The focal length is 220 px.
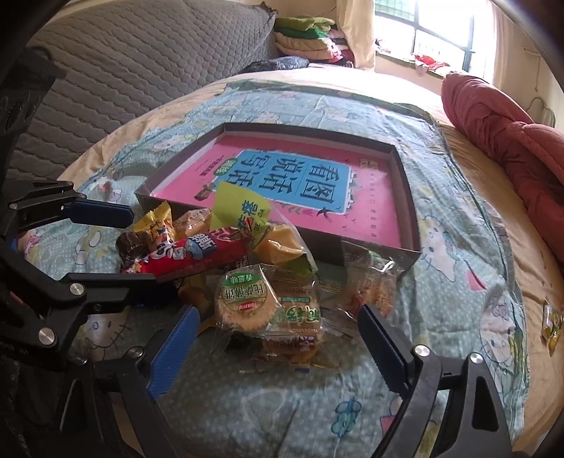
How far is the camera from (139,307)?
153 mm

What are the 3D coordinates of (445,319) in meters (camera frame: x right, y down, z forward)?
(0.144, 0.063, 0.140)

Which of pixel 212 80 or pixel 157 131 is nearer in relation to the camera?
pixel 157 131

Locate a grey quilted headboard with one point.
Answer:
(141, 60)

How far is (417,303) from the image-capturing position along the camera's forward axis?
5.88 inches

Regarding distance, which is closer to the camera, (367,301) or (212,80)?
(367,301)

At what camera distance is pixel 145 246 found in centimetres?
15.5

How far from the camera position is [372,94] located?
0.589 meters

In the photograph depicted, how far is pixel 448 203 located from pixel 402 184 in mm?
105

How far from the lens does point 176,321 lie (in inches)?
3.55

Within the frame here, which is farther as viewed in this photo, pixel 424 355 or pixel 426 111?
pixel 426 111

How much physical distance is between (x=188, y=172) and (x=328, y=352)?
278 millimetres

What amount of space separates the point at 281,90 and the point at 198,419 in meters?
0.761

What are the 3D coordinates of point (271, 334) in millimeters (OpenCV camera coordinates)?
(-5, 53, 123)

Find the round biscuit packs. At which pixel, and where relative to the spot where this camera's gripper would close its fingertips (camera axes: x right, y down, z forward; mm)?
(243,303), offset (-20, -6, -15)

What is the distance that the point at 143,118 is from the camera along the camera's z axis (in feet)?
1.486

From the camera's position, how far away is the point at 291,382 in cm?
12.2

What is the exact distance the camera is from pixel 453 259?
18.6cm

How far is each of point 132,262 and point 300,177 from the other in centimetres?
21.0
